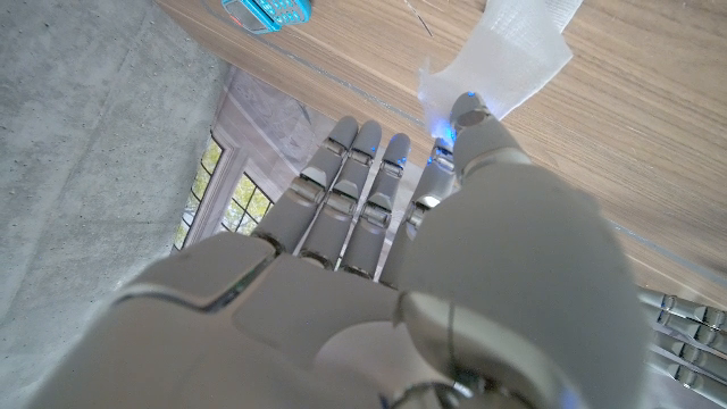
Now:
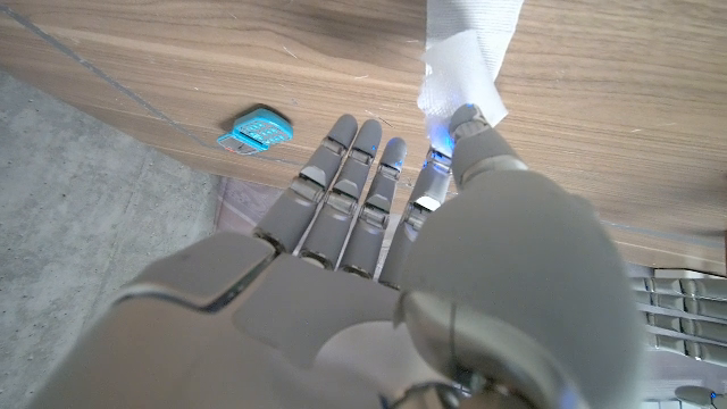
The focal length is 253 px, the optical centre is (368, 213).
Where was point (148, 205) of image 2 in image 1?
[145, 70]
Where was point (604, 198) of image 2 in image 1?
[638, 200]
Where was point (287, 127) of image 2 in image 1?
[305, 4]
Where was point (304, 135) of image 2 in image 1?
[324, 24]
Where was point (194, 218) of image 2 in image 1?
[195, 103]
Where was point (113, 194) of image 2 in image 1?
[105, 44]
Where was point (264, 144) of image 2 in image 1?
[275, 23]
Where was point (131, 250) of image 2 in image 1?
[123, 115]
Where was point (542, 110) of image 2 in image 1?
[630, 54]
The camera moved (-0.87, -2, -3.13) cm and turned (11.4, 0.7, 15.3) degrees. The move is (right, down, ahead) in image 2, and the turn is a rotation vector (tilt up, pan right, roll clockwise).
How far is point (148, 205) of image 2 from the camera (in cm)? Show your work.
Match in image 1: (145, 70)
Lens distortion: small, but non-square pixels can throw off triangulation
Depth by eye ~ 66.2 cm
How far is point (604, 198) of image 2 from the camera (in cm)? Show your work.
Match in image 1: (638, 200)
Lens distortion: small
With the camera's turn undone = (638, 200) rotated by (-11.4, -0.7, -15.3) degrees = (621, 181)
Parallax in x = 621 - 604 = 17 px
Pixels from centre = 621 - 368 = 253 px
Depth = (focal length * move right - pixels from centre * move ahead) / parallax = (253 * (-0.87) - 253 * (-3.13)) / 17 = (-220.11 - (-791.89)) / 17 = 571.78 / 17 = 33.6 cm
